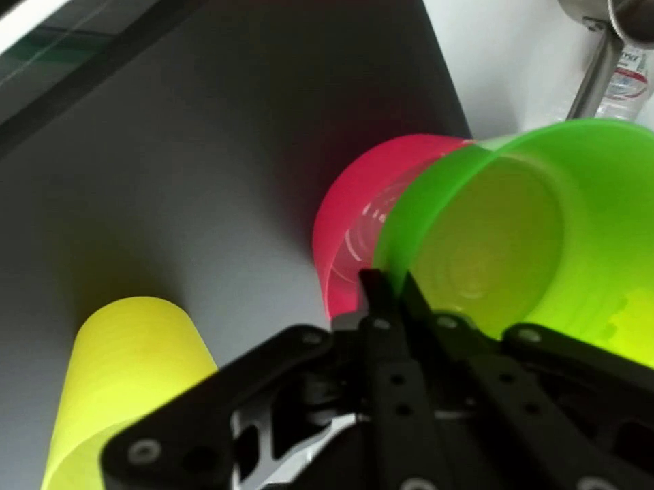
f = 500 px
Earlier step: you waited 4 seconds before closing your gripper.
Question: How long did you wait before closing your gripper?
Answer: 4 seconds

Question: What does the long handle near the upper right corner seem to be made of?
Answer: Metal

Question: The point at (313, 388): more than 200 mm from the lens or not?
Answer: no

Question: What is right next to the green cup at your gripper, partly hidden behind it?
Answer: The pink cup

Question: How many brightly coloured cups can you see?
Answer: Three

